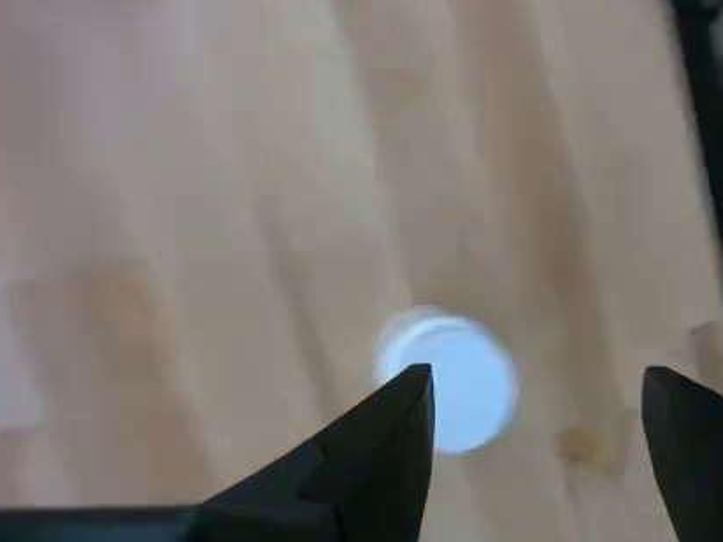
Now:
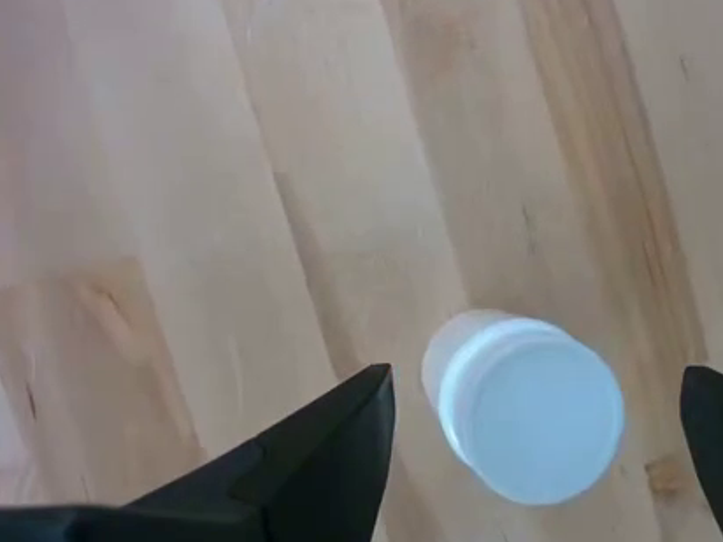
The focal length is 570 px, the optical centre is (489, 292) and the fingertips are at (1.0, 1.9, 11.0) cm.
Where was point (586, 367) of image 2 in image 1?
[486, 354]
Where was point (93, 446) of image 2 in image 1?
[101, 411]
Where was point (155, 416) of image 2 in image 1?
[154, 389]
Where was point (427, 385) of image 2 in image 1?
[376, 366]
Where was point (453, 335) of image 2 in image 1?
[397, 327]
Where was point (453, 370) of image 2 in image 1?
[392, 354]
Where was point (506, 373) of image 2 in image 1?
[431, 357]
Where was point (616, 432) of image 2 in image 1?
[514, 404]
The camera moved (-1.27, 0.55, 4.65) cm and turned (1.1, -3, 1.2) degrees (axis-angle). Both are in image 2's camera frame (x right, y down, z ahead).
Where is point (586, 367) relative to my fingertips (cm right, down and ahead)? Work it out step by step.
Same point in image 1: (486, 354)
Lens distortion: small
Corrected for the turn = (486, 354) rotated by (-1.1, 3, -1.2) degrees = (517, 365)
Parallax in x = 517 − 586 = -69 px
Pixels from centre = 517 − 489 = 28 px
Depth = (focal length × move right − pixels from centre × move ahead) / parallax = (570 × (-1.27) − 28 × 4.65) / (-69) = (-723.9 − 130.2) / (-69) = -854.1 / (-69) = 12.4 cm
Right of the camera = (x − centre x) × depth / focal length = (586 − 489) × 12.4 / 570 = 2.1 cm
Down from the camera = (y − centre y) × depth / focal length = (367 − 292) × 12.4 / 570 = 1.6 cm
Offset = (right, down, depth) − fingertips = (2.1, 1.6, 12.4) − (1.0, 1.9, 11.0) = (1.1, -0.3, 1.4) cm
If I closed now, would that point be between the fingertips? maybe
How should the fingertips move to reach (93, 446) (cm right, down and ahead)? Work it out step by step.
Same point in image 1: (101, 411)
Lens distortion: small
Corrected for the turn = (101, 411) rotated by (-1.1, 3, -1.2) degrees = (144, 426)
Parallax in x = 144 − 93 = 51 px
Pixels from centre = 144 − 489 = -345 px
Depth = (focal length × move right − pixels from centre × move ahead) / parallax = (570 × (-1.27) − (-345) × 4.65) / 51 = (-723.9 − (-1604.25)) / 51 = 880.35 / 51 = 17.3 cm
Right of the camera ≈ -12.2 cm
Down from the camera ≈ 4.7 cm
Offset = (right, down, depth) − fingertips = (-12.2, 4.7, 17.3) − (1.0, 1.9, 11.0) = (-13.2, 2.8, 6.3) cm
If I closed now, would that point be between the fingertips? no
